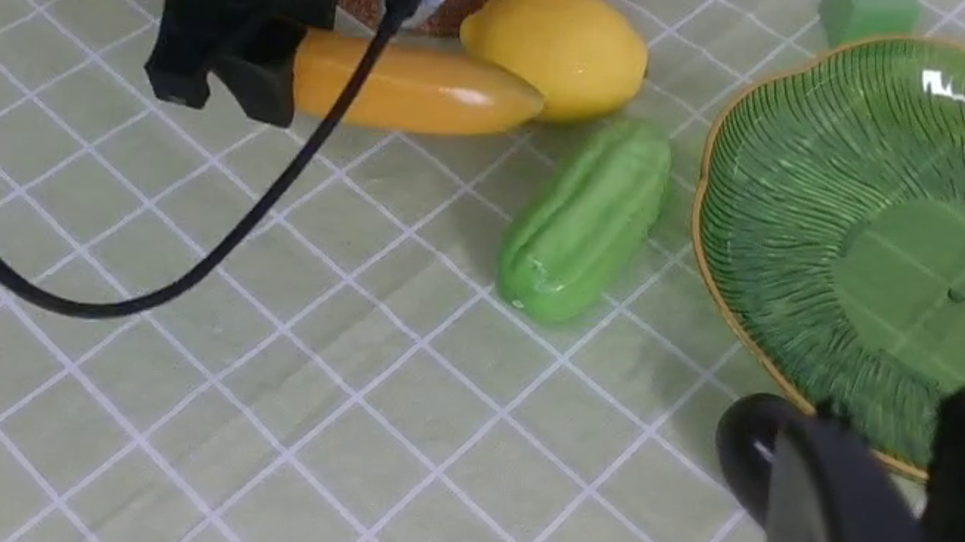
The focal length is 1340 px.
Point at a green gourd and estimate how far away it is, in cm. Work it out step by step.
Position in the image: (574, 237)
Endpoints: (518, 308), (660, 133)
Size in the image = sqrt((660 - 518)**2 + (308 - 133)**2) = 225 px
True size ~ 10.5 cm
Depth = focal length * true size / size in the image = 1340 * 10.5 / 225 = 62.5 cm
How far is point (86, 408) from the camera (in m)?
0.56
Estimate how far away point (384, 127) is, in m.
0.61
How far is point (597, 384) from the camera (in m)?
0.57
